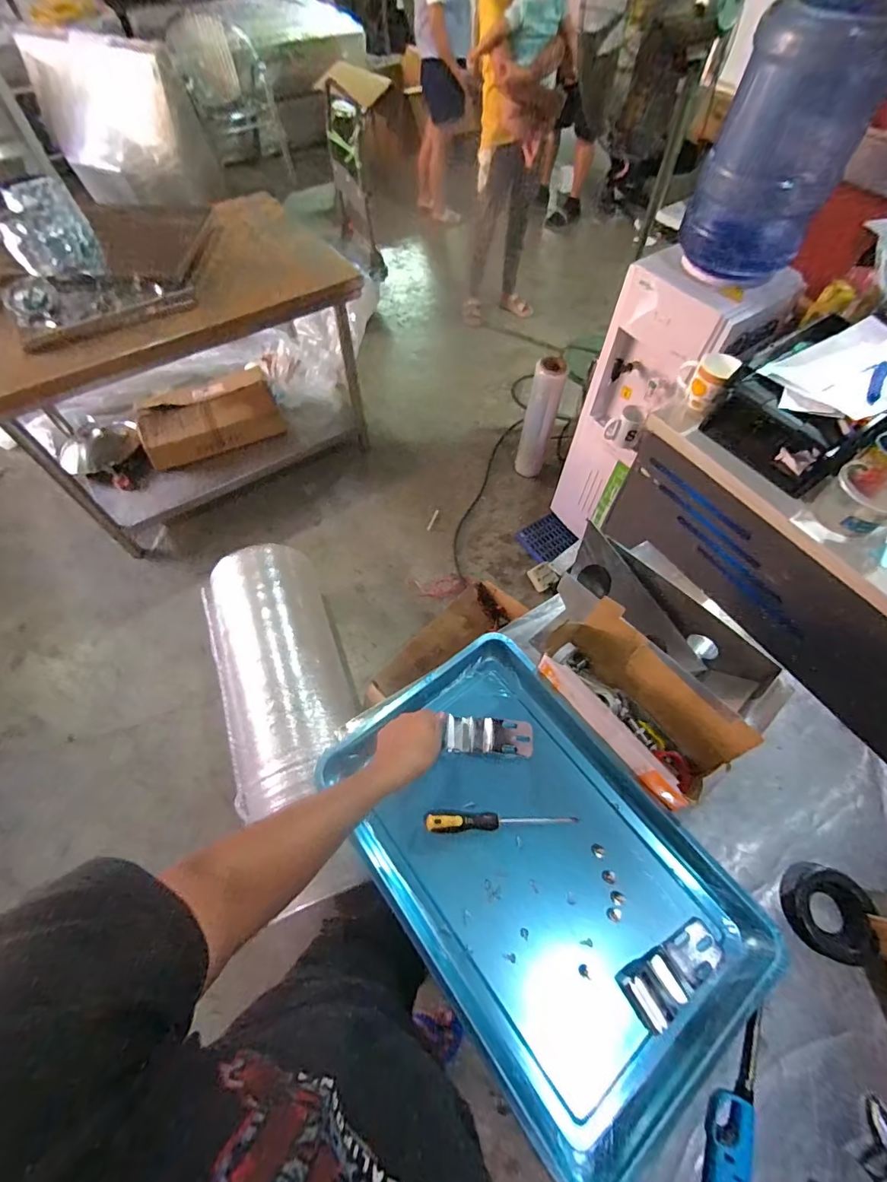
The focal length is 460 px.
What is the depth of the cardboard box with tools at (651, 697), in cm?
72.5
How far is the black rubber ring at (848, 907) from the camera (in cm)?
64.8
